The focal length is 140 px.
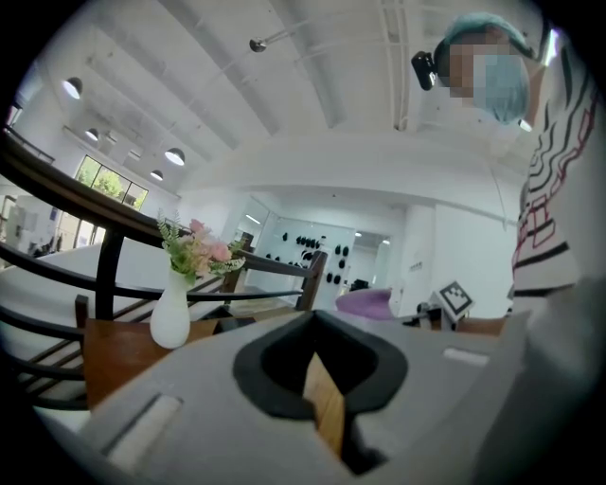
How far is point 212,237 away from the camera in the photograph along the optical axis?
1.013ft

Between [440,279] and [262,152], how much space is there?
400.3 cm

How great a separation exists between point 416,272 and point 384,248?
5.913 feet

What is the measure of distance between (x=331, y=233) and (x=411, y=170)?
2.591m

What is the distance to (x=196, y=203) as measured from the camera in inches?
145.33

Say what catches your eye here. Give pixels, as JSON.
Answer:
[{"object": "cloth", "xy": [364, 303]}]

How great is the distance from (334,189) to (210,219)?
10.384ft

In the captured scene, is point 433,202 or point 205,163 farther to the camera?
point 205,163

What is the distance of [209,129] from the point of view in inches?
105.63

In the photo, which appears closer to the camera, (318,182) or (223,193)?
(318,182)

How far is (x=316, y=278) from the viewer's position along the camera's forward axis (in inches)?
68.84

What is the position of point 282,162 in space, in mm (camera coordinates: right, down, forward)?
(-530, -1579, 2579)

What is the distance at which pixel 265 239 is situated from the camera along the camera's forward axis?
171.23 inches

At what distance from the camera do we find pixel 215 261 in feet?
0.997

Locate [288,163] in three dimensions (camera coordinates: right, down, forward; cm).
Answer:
(-40.5, -151.2, 251.3)

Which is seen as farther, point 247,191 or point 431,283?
point 247,191

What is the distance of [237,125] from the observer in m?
2.780

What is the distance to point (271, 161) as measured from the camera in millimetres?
2715
